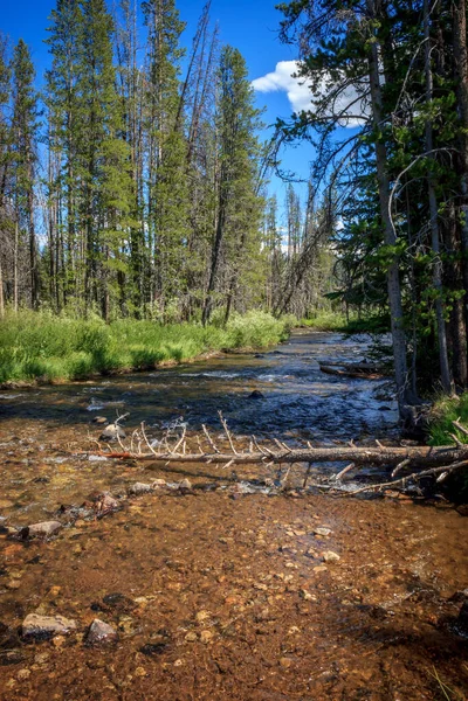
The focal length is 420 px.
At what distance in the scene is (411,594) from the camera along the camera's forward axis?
3145mm

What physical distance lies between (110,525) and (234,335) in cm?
2191

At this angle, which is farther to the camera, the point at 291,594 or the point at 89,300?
the point at 89,300

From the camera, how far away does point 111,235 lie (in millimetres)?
21422

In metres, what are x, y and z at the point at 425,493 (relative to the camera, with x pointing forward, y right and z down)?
(5.06, 2.32, 1.74)

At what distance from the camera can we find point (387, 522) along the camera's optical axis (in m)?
4.36

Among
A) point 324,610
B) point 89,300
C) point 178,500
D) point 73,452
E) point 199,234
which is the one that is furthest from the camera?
point 199,234

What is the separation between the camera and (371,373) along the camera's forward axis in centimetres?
1575

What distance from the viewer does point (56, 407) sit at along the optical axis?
33.1 feet

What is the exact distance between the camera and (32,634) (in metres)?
2.69

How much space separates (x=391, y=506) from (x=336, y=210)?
18.4 feet

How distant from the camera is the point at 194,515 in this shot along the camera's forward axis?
4.55 metres

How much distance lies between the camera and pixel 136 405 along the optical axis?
10375mm

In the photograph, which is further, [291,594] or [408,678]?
[291,594]

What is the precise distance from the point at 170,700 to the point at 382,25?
9662mm

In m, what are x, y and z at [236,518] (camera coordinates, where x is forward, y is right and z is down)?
(4.51, 0.03, 1.82)

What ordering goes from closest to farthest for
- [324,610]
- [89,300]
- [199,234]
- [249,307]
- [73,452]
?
[324,610]
[73,452]
[89,300]
[199,234]
[249,307]

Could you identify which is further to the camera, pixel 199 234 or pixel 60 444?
pixel 199 234

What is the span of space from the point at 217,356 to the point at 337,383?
994 cm

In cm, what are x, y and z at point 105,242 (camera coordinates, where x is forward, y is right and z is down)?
(2220, -683, -577)

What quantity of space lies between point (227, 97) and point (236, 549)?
28.1 metres

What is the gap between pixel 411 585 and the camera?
3.25 metres

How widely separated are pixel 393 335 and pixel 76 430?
6323 mm
